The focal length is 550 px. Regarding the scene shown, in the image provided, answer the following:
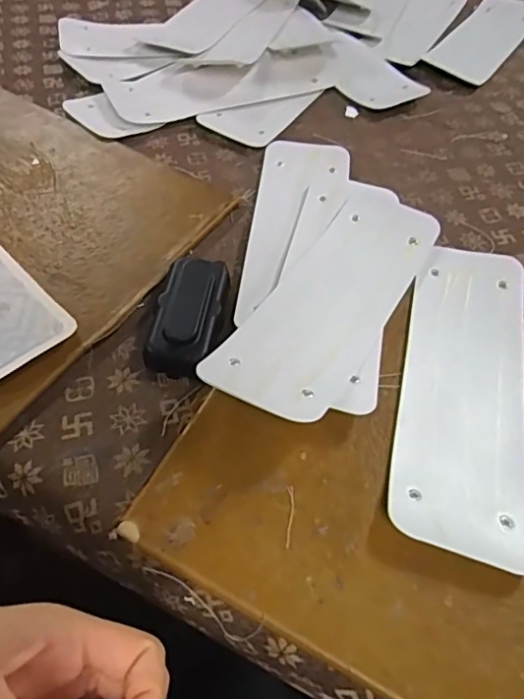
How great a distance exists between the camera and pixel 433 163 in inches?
23.46

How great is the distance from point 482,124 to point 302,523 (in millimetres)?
544

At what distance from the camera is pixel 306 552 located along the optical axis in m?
0.320

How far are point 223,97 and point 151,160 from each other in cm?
13.9

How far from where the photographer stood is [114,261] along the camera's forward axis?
45.3 cm

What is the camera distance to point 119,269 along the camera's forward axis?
448 millimetres

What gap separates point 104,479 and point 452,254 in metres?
0.342

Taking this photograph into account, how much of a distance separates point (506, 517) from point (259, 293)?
228 mm

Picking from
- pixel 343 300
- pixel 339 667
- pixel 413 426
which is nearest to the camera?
pixel 339 667

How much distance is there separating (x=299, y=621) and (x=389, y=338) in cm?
21.3

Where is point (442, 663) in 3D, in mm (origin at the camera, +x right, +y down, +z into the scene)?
(94, 163, 292)

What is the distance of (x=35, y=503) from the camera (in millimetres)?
343

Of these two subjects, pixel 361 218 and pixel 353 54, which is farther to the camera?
pixel 353 54

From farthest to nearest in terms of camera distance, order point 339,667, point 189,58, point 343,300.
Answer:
point 189,58 → point 343,300 → point 339,667

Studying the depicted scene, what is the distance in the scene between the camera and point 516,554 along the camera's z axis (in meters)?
0.322

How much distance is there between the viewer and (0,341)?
384mm

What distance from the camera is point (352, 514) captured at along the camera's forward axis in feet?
1.104

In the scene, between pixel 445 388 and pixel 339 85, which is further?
pixel 339 85

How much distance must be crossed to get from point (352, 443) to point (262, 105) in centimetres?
42.4

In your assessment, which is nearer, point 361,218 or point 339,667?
point 339,667

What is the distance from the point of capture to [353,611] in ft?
0.993

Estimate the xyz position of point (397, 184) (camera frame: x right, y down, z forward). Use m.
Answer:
(0.136, -0.166, 0.562)

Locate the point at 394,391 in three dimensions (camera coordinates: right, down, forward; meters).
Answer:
(0.094, 0.030, 0.397)
